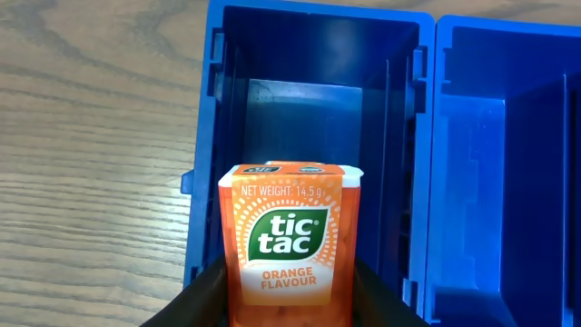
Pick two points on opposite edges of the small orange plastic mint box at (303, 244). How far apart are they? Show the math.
Real span ≈ 3.4 cm
Edge pixels: (224, 244), (355, 244)
Span in pixels = 355 - 224 = 131 px
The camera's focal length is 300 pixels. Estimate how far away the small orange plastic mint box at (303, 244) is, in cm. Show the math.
Depth = focal length · real span / span in pixels = 300 · 3.4 / 131 = 7.8 cm
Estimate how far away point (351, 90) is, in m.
0.207
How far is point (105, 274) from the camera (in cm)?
19.9
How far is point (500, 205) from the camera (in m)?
0.203
